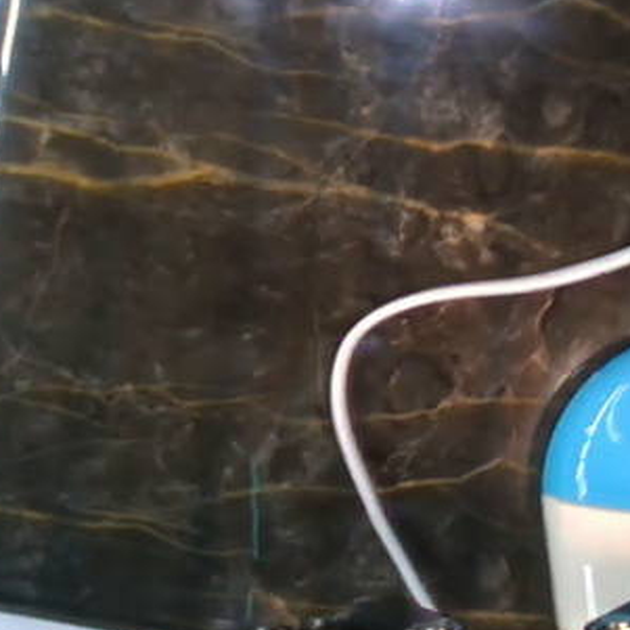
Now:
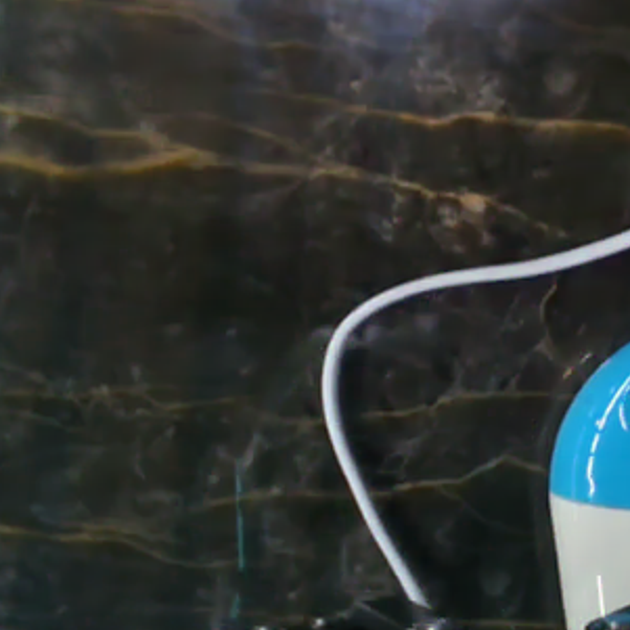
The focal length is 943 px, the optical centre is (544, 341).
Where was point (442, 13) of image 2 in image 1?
[447, 47]
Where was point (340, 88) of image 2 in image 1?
[351, 114]
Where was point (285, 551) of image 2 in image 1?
[294, 542]
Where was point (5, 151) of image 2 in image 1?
[38, 165]
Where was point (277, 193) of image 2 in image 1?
[293, 209]
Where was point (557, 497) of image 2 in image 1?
[550, 498]
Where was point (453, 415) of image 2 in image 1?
[450, 419]
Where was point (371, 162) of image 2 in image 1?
[379, 182]
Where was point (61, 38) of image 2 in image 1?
[98, 62]
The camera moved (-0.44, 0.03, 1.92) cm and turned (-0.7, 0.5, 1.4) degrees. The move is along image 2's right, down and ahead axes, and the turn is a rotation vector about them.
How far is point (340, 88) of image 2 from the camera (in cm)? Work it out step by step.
In image 1: (351, 114)
Lens distortion: small
With the camera's turn undone = (351, 114) rotated by (0.7, -0.5, -1.4) degrees = (336, 106)
Parallax in y = 106 − 88 = 18 px
Pixels from centre = 106 − 341 = -235 px
Depth = (focal length × move down − pixels from centre × move ahead) / parallax = (943 × 0.03 − (-235) × 1.92) / 18 = (28.29 − (-451.2)) / 18 = 479.49 / 18 = 26.6 cm
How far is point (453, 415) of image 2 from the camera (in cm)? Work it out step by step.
In image 1: (450, 419)
Lens distortion: small
With the camera's turn undone = (450, 419) rotated by (0.7, -0.5, -1.4) degrees = (444, 410)
Parallax in x = 444 − 453 = -9 px, too small to triangulate
Depth by eye ≈ 27.2 cm
